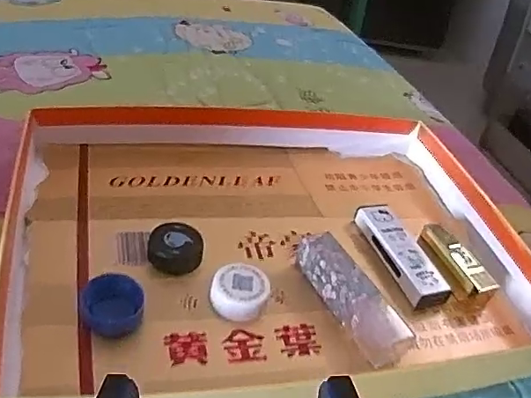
Input: Is a rightward sweep from the image centre the one that risks meeting the white box located at (401, 254)?
Output: Yes.
Input: Cropping steadily from the left border, which object starts losing pixels first: the blue cap located at (113, 304) or the white cap located at (239, 290)?
Output: The blue cap.
